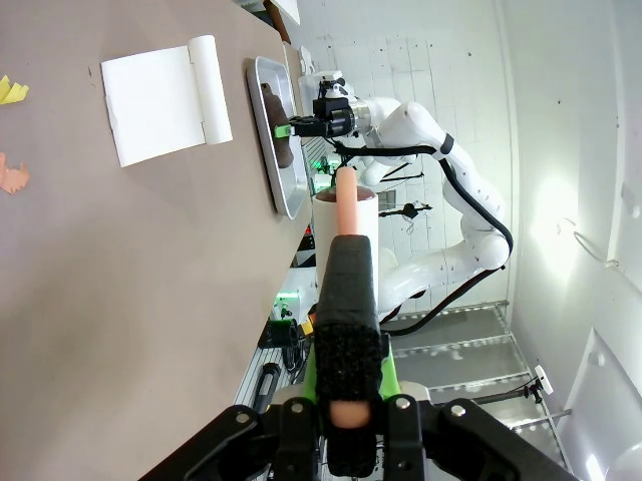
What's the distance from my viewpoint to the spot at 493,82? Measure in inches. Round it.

126

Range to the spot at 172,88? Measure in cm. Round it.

30

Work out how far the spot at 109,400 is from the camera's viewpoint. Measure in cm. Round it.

24

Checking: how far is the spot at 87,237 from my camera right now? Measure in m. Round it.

0.25

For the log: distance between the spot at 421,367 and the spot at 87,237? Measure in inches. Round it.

152

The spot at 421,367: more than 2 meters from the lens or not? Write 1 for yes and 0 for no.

1

